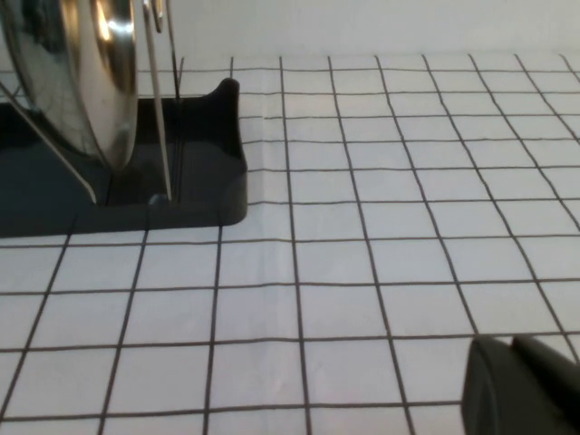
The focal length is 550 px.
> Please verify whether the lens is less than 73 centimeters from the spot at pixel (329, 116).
Yes.
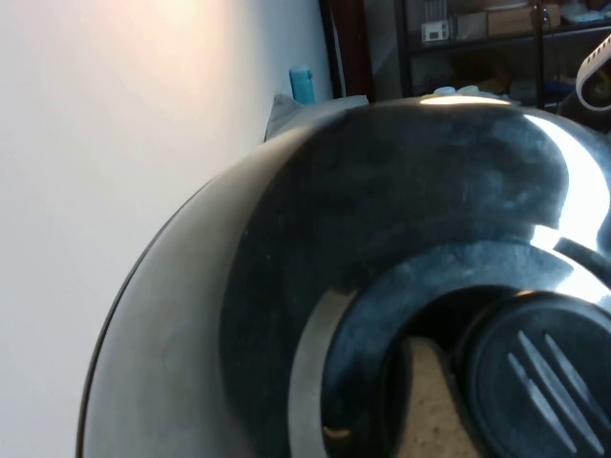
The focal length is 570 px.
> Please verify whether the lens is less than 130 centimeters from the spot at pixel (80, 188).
Yes.
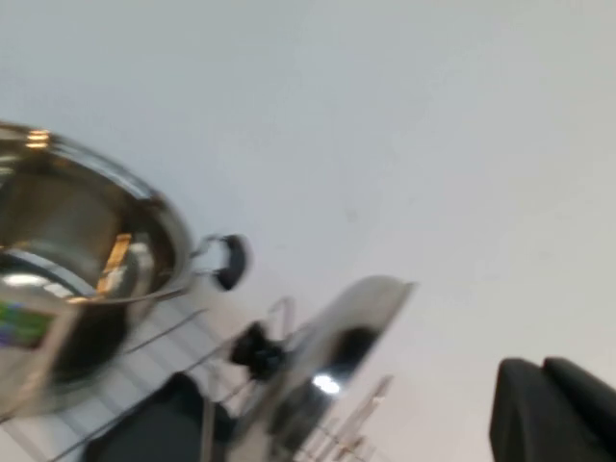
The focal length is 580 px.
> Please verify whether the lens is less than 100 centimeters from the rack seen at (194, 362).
Yes.
